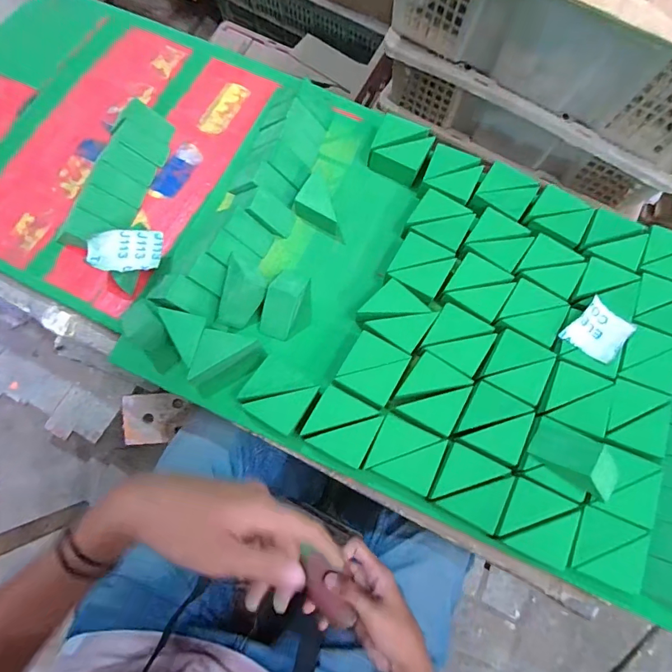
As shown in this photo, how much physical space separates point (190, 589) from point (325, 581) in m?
0.155

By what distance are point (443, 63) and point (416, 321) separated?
44.4 centimetres

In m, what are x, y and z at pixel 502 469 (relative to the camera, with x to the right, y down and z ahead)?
(0.154, 0.123, 0.393)

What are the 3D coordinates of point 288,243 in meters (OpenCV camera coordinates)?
(-0.055, -0.106, 0.489)

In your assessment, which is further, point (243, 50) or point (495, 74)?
point (243, 50)

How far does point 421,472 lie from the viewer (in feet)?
1.275

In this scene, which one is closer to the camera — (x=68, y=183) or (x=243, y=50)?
(x=68, y=183)

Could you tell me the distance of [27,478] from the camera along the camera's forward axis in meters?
1.056

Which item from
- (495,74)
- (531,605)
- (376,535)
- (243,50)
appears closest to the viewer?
(376,535)

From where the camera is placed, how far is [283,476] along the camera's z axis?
0.849 m

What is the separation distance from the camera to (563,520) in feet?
1.245

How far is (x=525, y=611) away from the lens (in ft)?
3.176

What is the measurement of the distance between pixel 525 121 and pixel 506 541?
582 mm

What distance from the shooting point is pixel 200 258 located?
448mm

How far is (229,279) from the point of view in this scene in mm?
447

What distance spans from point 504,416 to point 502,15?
0.511 m

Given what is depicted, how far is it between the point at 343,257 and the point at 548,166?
429 millimetres

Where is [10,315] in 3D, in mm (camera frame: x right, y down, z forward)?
(-627, -41, 818)

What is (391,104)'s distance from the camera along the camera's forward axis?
0.738 meters

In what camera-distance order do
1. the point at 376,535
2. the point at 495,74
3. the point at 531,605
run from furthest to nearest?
the point at 531,605
the point at 495,74
the point at 376,535

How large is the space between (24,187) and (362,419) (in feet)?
1.618

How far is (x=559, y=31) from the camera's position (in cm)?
51.4

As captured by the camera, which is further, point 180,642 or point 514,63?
point 514,63
